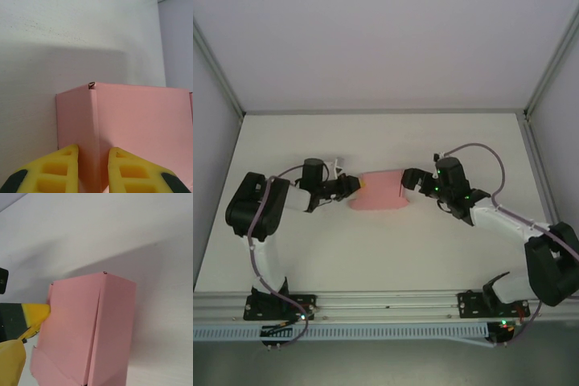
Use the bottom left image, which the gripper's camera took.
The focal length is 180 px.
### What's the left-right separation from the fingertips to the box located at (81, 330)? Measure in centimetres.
left 2.7 centimetres

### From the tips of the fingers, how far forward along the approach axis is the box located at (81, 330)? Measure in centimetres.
5.6 centimetres

